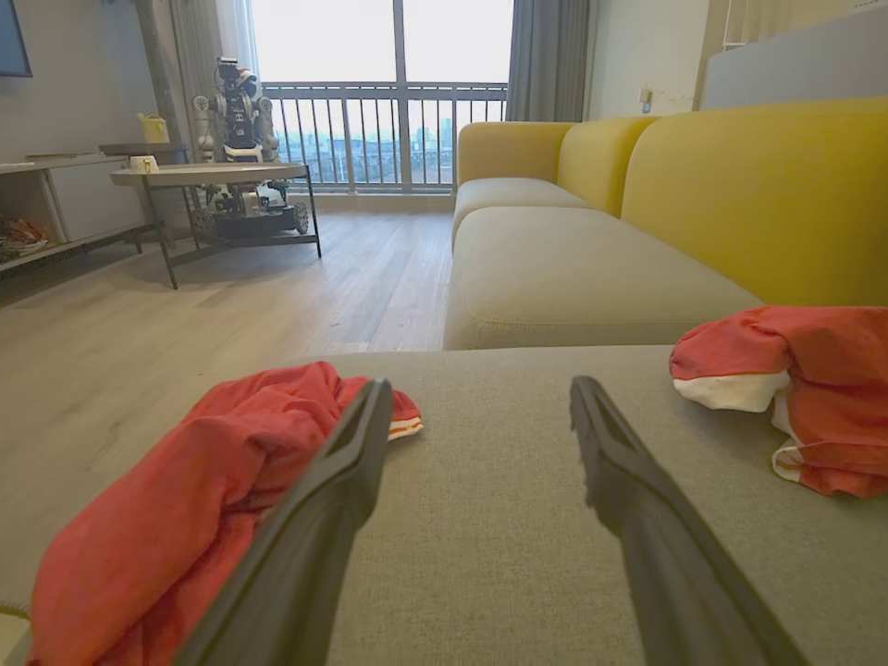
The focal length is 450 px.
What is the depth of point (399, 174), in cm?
390.5
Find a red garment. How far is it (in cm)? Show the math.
Pixel: (857, 373)
Edge pixels: (811, 486), (863, 307)
Size in the image = √((863 - 811)² + (486 - 307)²) = 186 px
Physical size ≈ 13.0 cm
Depth = focal length · physical size / size in the image = 450 · 13.0 / 186 = 31.5 cm
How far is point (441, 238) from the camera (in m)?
2.883
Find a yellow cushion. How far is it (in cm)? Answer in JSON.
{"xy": [853, 202], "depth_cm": 66.7}
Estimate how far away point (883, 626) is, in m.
0.221
